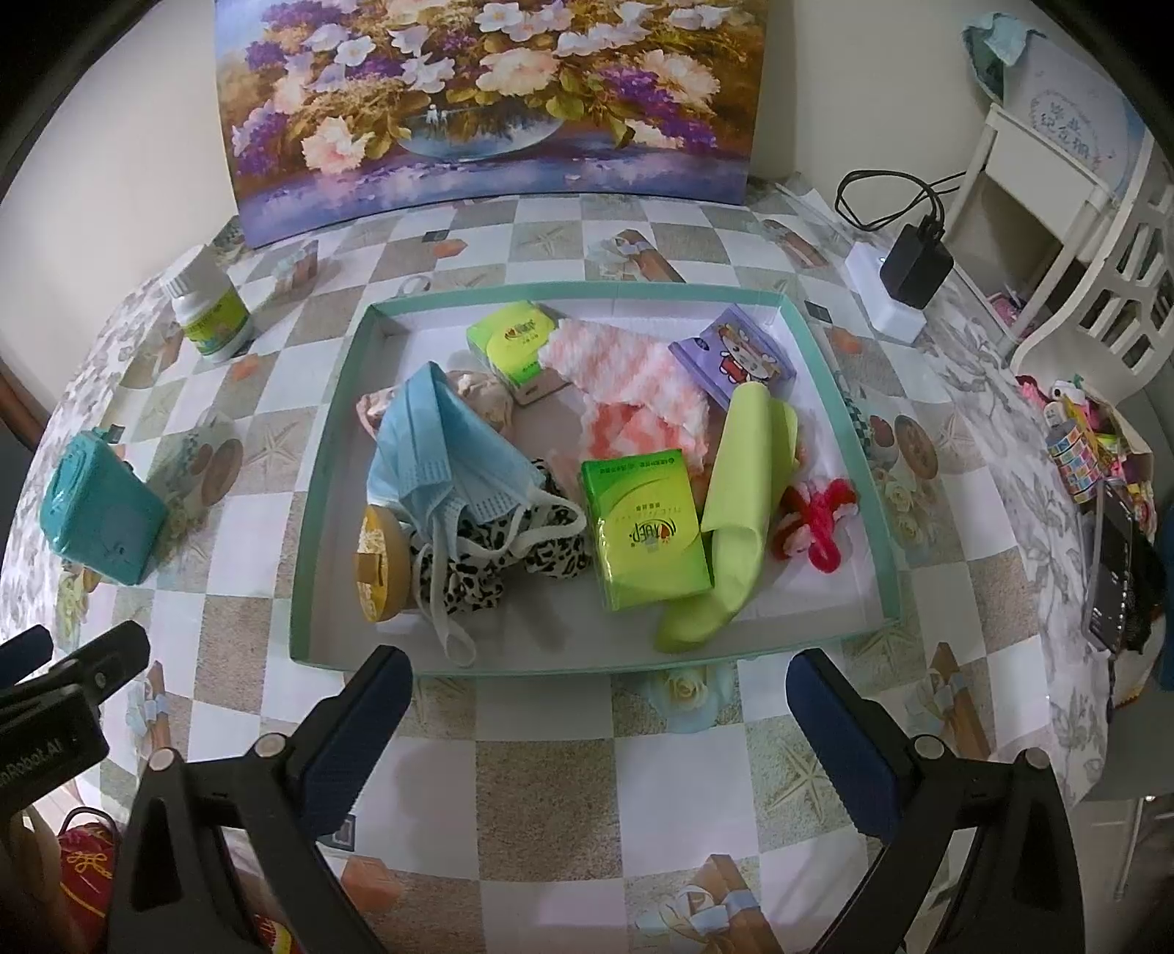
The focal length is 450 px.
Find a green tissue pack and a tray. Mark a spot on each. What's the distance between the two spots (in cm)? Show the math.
Green tissue pack: at (650, 555), depth ≈ 18.5 cm
Tray: at (548, 627), depth ≈ 20.3 cm
Gap across the image ≈ 5.7 cm
Depth gap = 20.3 − 18.5 = 1.8 cm
Straight-line distance = √(gap across the image² + depth gap²) = √(5.7² + 1.8²) = 6.0 cm
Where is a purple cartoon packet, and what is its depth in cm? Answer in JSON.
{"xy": [731, 352], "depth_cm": 21.9}
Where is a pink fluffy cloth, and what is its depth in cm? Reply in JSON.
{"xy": [646, 405], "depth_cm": 21.0}
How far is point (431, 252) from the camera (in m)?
0.327
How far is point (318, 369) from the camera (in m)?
0.271
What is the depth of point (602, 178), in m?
0.370
